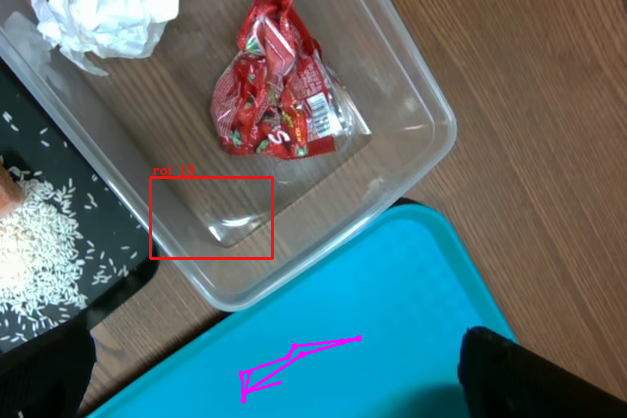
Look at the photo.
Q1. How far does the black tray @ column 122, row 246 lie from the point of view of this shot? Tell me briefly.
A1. Approximately 30.4 cm.

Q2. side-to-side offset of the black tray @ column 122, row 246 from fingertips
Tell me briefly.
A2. It comes to 12.2 cm left.

